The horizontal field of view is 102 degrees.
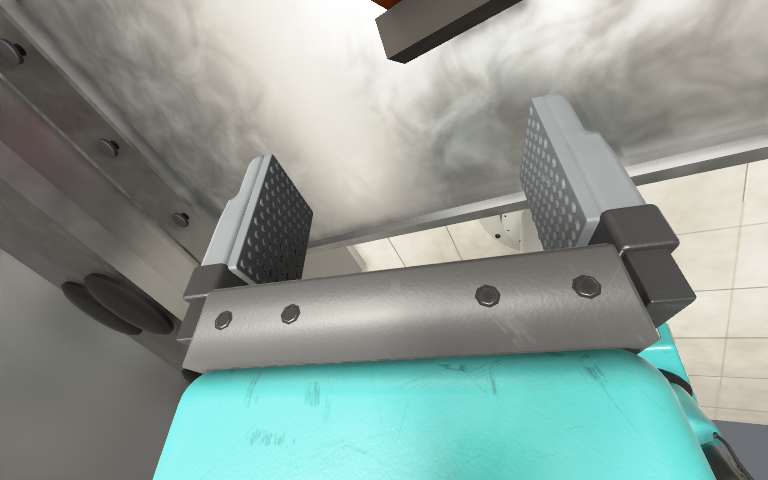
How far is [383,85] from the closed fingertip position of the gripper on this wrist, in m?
0.245

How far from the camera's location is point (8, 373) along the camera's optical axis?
108.0 centimetres

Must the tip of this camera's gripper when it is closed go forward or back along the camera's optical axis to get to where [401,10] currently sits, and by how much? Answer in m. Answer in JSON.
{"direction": "forward", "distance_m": 0.065}

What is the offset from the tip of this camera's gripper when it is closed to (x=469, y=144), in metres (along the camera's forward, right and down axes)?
(0.217, 0.088, -0.076)

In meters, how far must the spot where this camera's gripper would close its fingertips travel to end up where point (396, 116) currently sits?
0.248

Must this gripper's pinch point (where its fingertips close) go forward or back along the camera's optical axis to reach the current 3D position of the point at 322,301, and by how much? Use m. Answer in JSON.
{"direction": "back", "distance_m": 0.057}

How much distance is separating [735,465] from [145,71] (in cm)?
103.2

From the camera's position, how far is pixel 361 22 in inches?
11.81

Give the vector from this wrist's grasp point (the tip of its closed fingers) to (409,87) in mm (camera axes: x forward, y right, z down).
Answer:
(198, 20, -129)

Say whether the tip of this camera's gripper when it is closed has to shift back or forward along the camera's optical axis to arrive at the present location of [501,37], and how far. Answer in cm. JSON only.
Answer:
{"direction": "forward", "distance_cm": 14.6}

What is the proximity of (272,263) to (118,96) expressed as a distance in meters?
0.548

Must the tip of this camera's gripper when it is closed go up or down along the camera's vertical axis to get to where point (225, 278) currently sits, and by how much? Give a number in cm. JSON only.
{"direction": "down", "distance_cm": 4.2}

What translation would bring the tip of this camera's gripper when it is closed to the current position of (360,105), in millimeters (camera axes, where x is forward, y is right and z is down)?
(227, -34, -123)

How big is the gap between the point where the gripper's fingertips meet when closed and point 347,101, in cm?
26.7

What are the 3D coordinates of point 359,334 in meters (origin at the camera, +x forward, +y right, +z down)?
(0.064, -0.005, 0.019)

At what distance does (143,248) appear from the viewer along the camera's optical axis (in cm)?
98.2

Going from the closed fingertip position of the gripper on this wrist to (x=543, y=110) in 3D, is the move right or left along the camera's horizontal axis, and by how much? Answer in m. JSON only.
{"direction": "right", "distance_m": 0.043}

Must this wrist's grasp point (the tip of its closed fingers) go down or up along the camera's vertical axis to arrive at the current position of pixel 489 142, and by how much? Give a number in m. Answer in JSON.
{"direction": "up", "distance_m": 0.075}

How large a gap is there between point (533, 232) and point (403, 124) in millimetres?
877

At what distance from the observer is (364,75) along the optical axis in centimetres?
33.2
